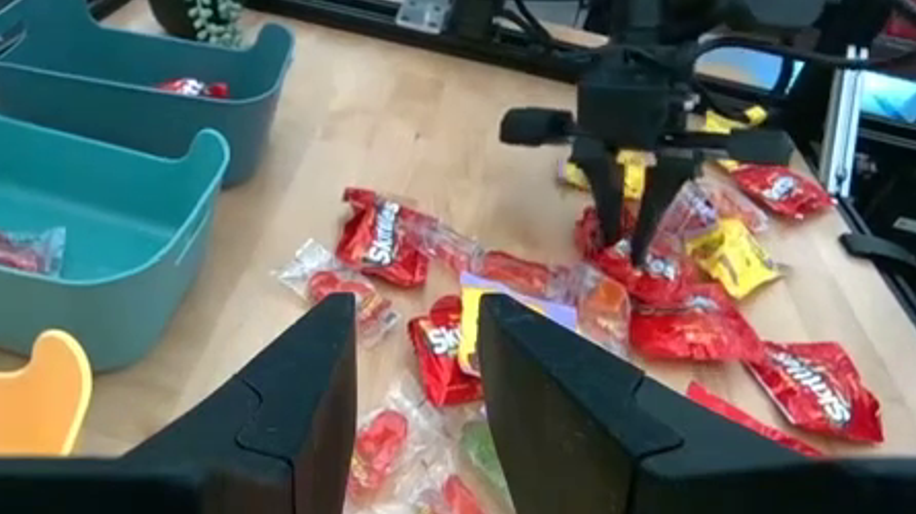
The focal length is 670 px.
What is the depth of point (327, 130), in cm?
56.6
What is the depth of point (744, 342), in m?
0.420
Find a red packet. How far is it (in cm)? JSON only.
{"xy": [806, 373], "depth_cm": 40.2}
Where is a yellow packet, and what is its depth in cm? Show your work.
Position in the image: (728, 253)
Opposite edges: (709, 230), (756, 287)
Size in pixels = √((756 - 709)² + (287 - 230)²) = 74 px
Real size ≈ 5.2 cm
Depth = focal length · real size / size in pixels = 670 · 5.2 / 74 = 47.1 cm
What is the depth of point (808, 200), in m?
0.588
